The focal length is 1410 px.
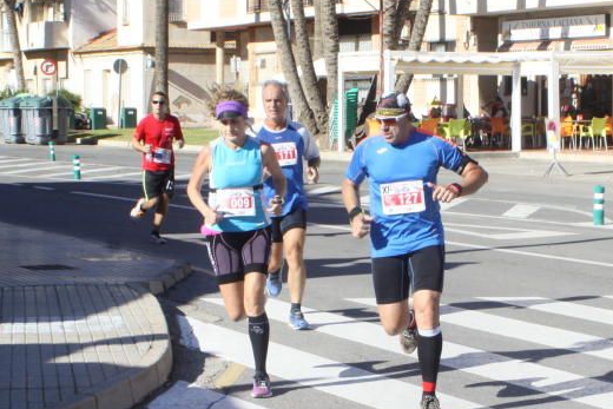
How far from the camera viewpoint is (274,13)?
133ft

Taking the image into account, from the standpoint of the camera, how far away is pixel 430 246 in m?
7.92

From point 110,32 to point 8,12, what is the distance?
5.39 meters

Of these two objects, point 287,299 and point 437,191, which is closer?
point 437,191

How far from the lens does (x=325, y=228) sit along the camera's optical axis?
1960cm

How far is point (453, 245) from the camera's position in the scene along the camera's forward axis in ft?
55.9

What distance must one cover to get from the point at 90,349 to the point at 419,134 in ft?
9.15

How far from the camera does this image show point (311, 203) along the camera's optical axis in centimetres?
2477

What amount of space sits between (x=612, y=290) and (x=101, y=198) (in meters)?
14.8

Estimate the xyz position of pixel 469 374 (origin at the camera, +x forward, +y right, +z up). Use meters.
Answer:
(9.07, 1.06, -1.10)

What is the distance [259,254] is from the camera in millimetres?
8772

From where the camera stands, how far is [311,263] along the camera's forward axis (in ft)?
50.5

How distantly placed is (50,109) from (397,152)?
150ft

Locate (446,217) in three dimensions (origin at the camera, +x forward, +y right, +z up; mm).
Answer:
(20858, 2071, -191)

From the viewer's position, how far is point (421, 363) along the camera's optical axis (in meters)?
7.71

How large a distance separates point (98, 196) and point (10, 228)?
7044mm

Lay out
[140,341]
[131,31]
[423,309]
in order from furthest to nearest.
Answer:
[131,31]
[140,341]
[423,309]

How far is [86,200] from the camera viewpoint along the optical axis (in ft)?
83.9

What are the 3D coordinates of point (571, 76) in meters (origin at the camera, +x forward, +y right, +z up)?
(43.78, 8.27, 4.03)

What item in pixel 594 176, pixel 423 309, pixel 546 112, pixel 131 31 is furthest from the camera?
pixel 131 31

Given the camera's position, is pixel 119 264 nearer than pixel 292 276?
No

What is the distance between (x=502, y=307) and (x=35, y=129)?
42.7m

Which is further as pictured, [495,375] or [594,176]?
[594,176]
